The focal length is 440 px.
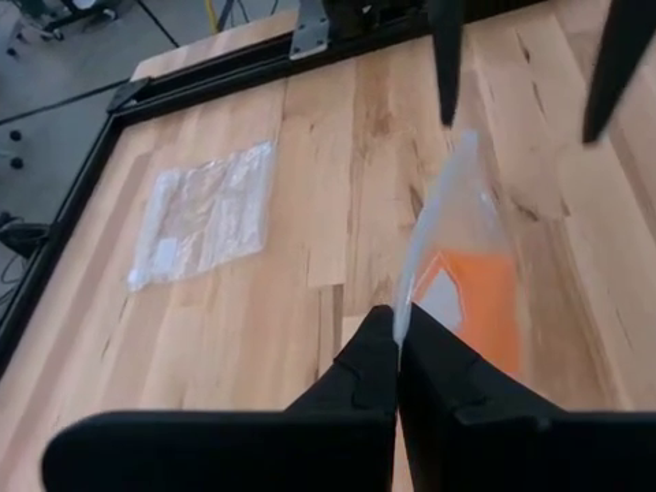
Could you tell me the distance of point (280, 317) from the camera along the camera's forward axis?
1.196 ft

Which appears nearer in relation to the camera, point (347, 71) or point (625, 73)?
point (625, 73)

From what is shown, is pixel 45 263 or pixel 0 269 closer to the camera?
pixel 45 263

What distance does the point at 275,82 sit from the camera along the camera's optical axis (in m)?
0.575

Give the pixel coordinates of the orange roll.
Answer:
(473, 304)

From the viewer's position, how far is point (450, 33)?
6.37 inches

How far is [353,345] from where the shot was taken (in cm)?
8.0

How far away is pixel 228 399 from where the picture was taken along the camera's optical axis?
340 mm

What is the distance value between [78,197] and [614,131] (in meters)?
0.592

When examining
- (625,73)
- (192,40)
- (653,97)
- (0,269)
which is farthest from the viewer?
(192,40)

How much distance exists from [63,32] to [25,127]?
1417mm

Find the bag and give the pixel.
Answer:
[462, 217]

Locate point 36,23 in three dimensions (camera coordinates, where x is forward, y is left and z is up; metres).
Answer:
(4.040, 2.556, 1.951)

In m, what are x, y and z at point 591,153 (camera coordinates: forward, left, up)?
(0.338, -0.209, 0.073)

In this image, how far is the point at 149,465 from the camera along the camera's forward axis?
0.035 metres

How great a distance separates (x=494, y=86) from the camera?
422 mm

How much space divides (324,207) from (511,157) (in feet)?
0.560

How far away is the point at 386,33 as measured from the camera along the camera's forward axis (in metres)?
0.518

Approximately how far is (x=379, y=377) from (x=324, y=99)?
486mm
